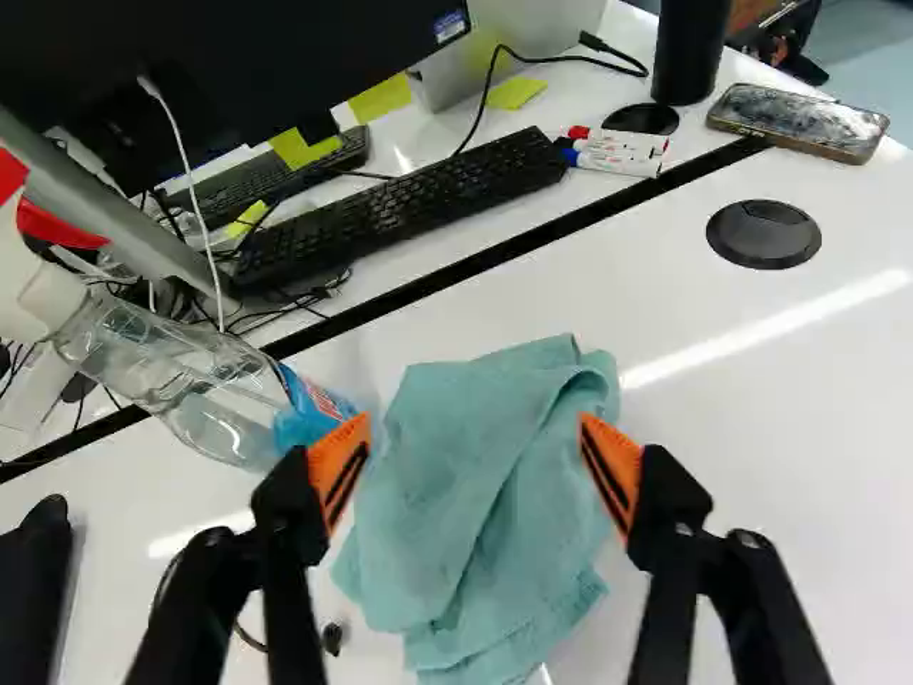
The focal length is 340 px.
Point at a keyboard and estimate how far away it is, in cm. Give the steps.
Location: (405, 199)
Opposite edges: (229, 276), (556, 150)
Apparent size = sqrt((556 - 229)^2 + (276 - 150)^2) = 350 px
Physical size: about 43.9 cm
Distance = focal length * physical size / apparent size = 340 * 43.9 / 350 = 42.6 cm
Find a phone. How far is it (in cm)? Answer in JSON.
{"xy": [799, 123], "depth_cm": 34.8}
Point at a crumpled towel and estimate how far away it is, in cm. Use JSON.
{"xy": [485, 500], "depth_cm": 21.3}
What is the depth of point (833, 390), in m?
0.238
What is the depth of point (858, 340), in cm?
24.9
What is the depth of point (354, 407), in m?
0.331
